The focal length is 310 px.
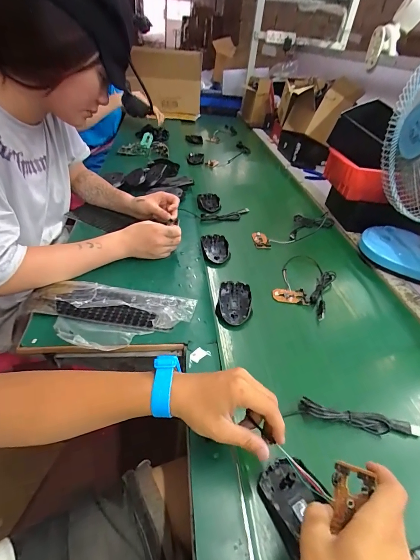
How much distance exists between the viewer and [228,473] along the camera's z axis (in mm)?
345

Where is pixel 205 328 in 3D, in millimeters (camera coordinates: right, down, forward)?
(-7, 81, 515)

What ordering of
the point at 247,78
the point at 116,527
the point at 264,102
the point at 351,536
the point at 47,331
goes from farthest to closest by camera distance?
the point at 247,78
the point at 264,102
the point at 47,331
the point at 116,527
the point at 351,536

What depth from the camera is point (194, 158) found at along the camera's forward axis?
1.27 metres

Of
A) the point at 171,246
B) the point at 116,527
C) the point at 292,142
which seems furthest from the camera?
the point at 292,142

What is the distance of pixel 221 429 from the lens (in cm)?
31.4

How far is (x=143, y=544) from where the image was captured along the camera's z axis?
38.6 centimetres

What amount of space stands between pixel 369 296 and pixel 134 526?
799mm

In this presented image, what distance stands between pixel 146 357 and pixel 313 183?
3.320ft

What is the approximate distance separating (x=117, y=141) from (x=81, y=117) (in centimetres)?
128.7

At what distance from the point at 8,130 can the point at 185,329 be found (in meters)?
0.46

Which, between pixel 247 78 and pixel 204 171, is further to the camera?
pixel 247 78

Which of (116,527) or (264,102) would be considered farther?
(264,102)

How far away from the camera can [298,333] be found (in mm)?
686

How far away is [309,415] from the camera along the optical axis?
0.42 meters

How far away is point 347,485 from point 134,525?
282 millimetres

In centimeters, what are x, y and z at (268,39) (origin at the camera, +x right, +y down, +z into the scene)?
(36.8, -152.3, 194.5)

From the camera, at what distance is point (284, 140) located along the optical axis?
1.44m

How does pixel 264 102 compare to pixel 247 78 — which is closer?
pixel 264 102

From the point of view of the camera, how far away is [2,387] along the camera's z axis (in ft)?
1.10

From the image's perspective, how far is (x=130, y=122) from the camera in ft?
5.23

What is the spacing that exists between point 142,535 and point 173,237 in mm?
476

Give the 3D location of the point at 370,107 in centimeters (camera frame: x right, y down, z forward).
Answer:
(46.1, -49.6, 88.4)
